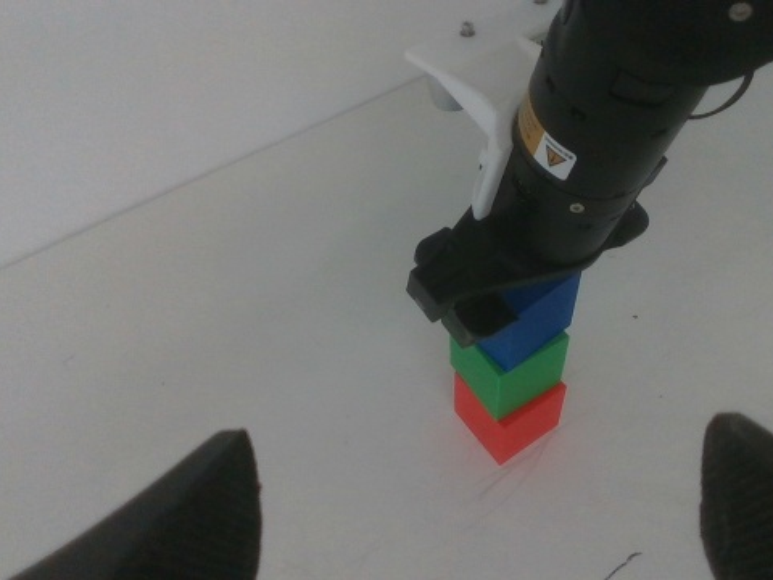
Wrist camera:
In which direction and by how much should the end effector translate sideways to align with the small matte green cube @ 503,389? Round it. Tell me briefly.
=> 2 centimetres to the right, approximately.
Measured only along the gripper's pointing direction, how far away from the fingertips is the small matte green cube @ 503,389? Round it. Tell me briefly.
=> That'd be 26 centimetres.
